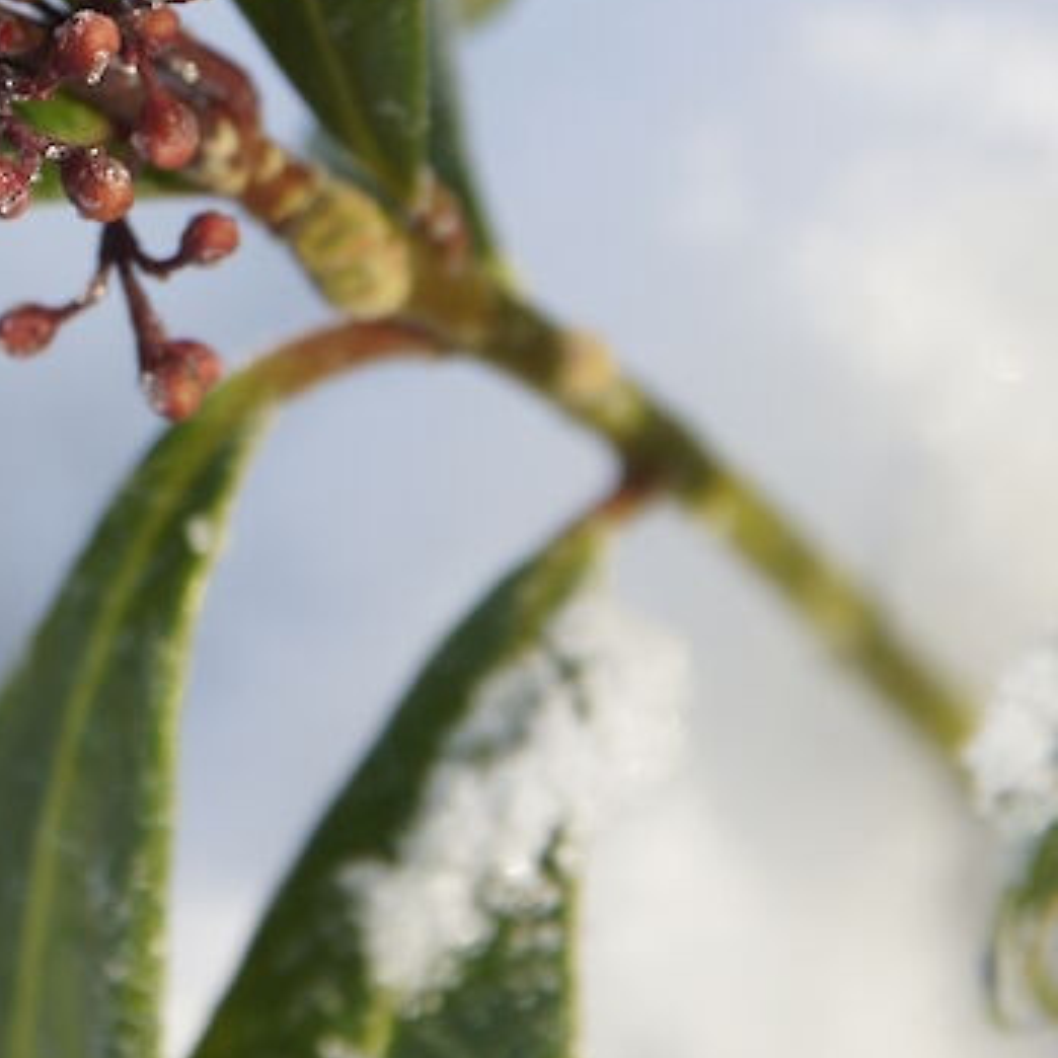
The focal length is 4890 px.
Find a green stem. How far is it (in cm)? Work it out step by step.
Position in the image: (579, 390)
Endpoints: (208, 132), (971, 712)
Apparent size = sqrt((971 - 208)^2 + (712 - 132)^2) = 958 px
Real size: about 5.0 cm
Distance = focal length * real size / apparent size = 4890 * 5.0 / 958 = 25.5 cm
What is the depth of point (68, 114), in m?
0.23
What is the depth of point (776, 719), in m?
0.29
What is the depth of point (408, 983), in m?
0.26
